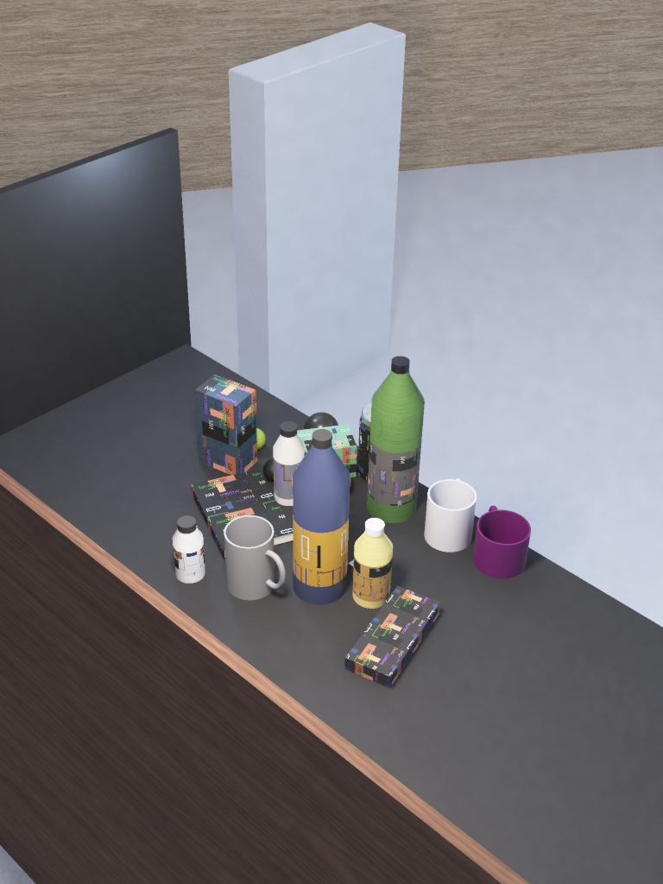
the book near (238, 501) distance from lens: 2.12 m
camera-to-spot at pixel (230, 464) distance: 2.20 m
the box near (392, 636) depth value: 1.86 m
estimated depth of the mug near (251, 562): 1.91 m
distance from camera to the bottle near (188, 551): 1.94 m
